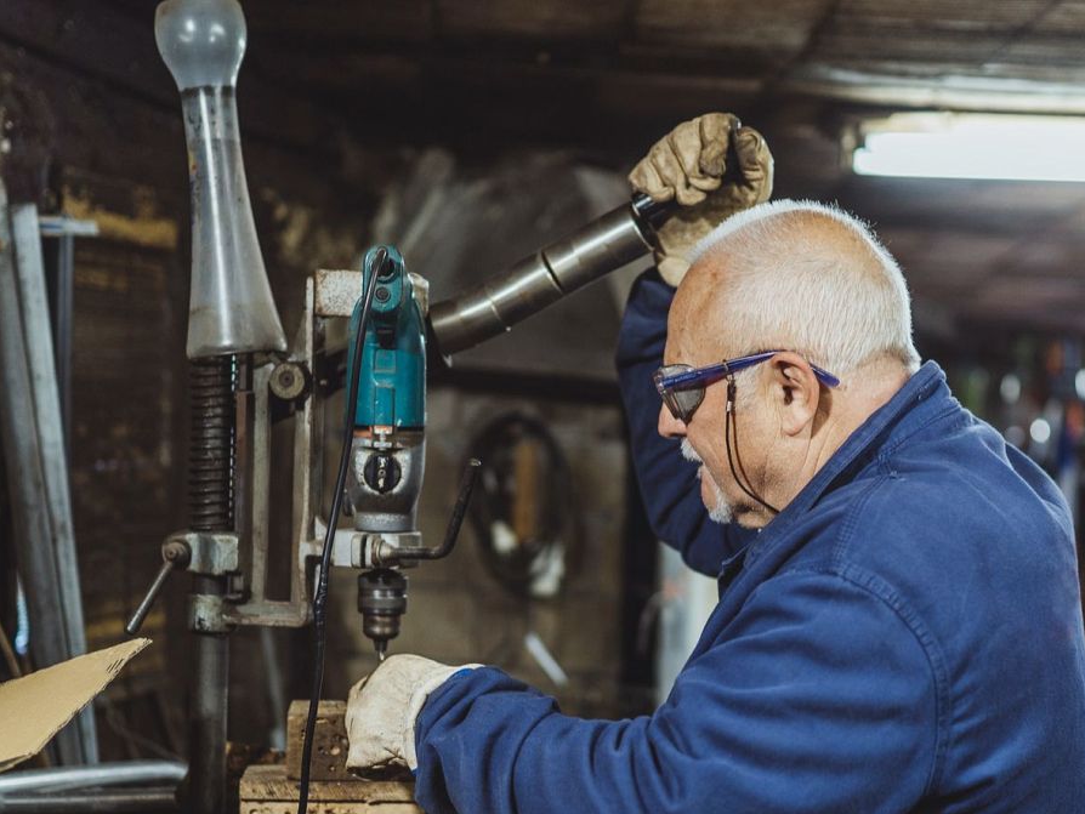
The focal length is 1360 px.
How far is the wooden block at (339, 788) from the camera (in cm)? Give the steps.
Edge pixels: (239, 781), (410, 786)
Actual span: about 20.9 cm
Span in pixels = sqrt((410 - 239)^2 + (786 - 781)^2) = 171 px
Depth = focal length * actual span / span in pixels = 1360 * 20.9 / 171 = 166.2 cm
